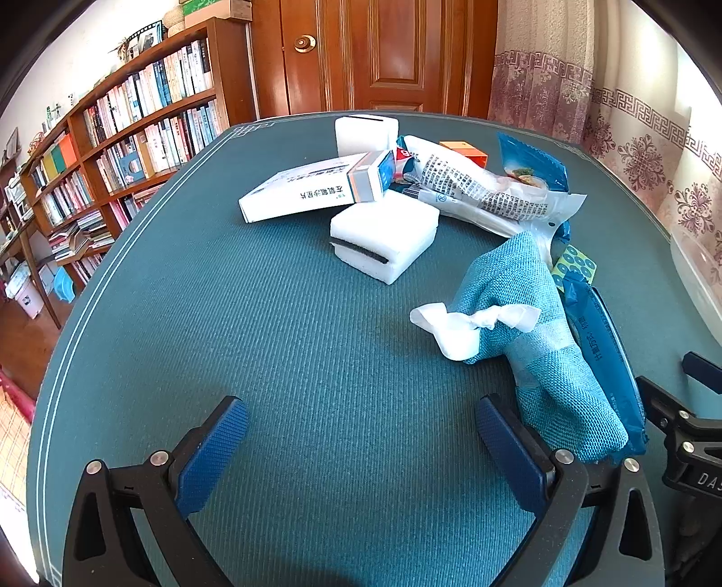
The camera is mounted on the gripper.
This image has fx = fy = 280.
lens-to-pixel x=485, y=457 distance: 9.8 centimetres
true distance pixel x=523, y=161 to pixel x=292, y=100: 97.5 centimetres
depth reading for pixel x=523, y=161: 13.5 centimetres
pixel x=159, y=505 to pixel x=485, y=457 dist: 11.6 centimetres
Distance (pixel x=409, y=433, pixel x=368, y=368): 3.5 centimetres
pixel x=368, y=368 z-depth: 12.5 centimetres
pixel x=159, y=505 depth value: 4.3 centimetres
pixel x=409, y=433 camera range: 10.6 centimetres
